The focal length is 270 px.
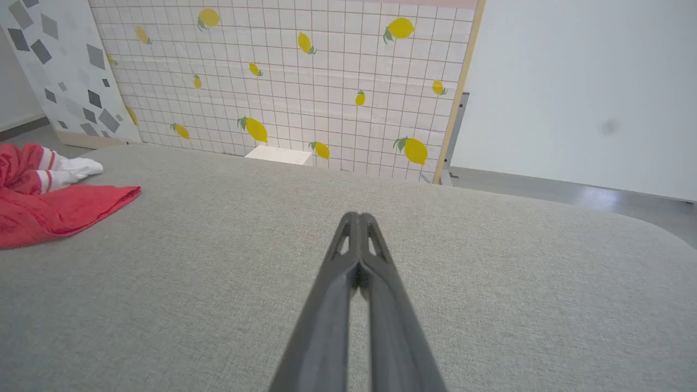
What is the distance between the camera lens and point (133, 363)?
0.20 meters

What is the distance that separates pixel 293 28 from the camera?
806 mm

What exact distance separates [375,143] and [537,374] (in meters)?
0.82

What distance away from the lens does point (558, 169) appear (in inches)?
41.02

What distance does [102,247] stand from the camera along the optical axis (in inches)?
11.12

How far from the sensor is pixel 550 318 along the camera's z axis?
0.24m

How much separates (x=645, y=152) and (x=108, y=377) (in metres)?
1.50

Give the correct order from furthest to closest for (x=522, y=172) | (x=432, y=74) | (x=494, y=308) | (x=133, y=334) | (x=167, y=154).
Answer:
(x=522, y=172), (x=432, y=74), (x=167, y=154), (x=494, y=308), (x=133, y=334)

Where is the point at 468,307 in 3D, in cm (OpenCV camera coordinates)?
(11.0, 10.3, 24.4)

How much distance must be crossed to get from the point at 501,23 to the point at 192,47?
3.353 ft

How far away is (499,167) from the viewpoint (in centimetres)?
109.0

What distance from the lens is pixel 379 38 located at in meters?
0.77

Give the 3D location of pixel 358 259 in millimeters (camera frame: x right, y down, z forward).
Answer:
(3, 19, 81)

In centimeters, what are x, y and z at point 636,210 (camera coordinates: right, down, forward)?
(115.2, 6.2, 102.1)

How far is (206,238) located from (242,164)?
0.654ft

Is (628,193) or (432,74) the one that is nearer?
(432,74)

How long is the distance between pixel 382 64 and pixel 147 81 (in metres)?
0.90

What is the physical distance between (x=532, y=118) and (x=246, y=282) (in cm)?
110.5

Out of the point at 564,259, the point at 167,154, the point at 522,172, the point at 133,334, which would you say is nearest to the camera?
the point at 133,334

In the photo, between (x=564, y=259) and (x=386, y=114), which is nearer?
(x=564, y=259)

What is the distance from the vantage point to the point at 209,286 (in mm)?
251

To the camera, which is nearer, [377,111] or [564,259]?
[564,259]

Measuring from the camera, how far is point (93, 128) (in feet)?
3.96
